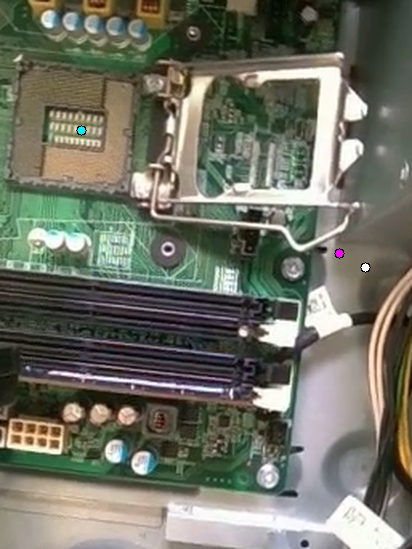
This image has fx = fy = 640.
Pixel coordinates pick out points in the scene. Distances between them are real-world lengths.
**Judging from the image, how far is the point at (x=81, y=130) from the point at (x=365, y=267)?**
11.1 cm

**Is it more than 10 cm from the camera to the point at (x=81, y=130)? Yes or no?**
yes

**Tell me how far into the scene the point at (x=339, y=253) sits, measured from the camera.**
23.0 cm

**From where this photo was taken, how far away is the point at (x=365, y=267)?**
22.9 cm

